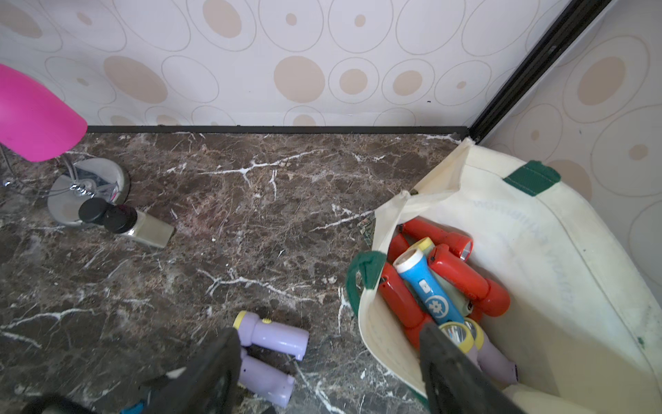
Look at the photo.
- Give the end-effector-frame move to the lilac flashlight @ 283,338, all three parts. Use mm. Roughly is fine.
- Left by 74 millimetres, then down by 251 millimetres, then forward by 177 millimetres
- Check whether the bag @ 578,331 lies right of the TCP. (Y/N)
- Y
- How far forward is the bag @ 578,331, measured from the fingertips along where the gripper points? Use mm. Roughly is fine.
- 116 millimetres
